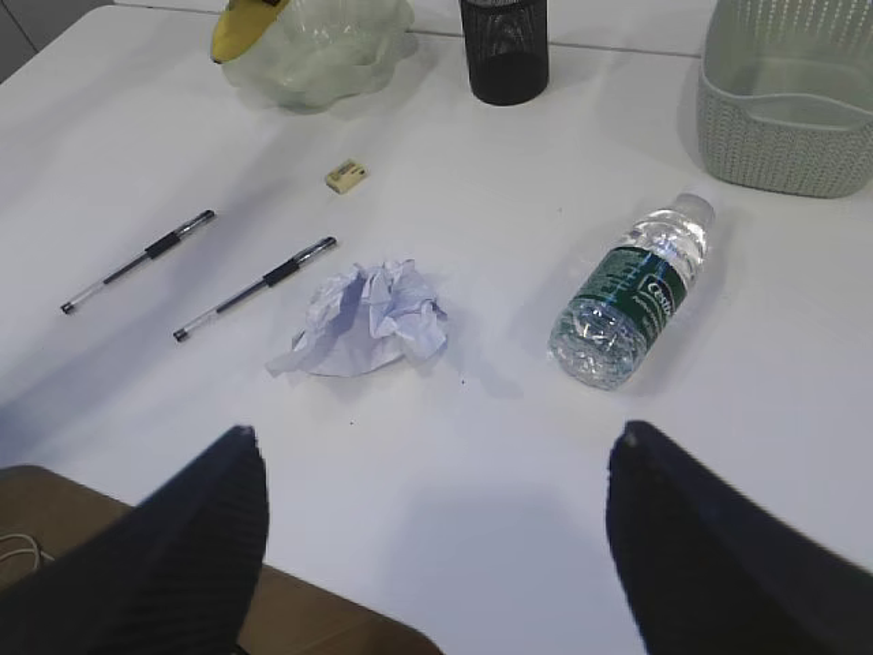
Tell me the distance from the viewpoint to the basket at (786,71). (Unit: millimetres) 621 mm
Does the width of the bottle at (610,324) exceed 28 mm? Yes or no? yes
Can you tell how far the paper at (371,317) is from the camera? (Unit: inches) 17.1 in
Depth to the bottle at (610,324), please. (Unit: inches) 16.5 in
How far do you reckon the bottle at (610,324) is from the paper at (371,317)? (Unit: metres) 0.152 m
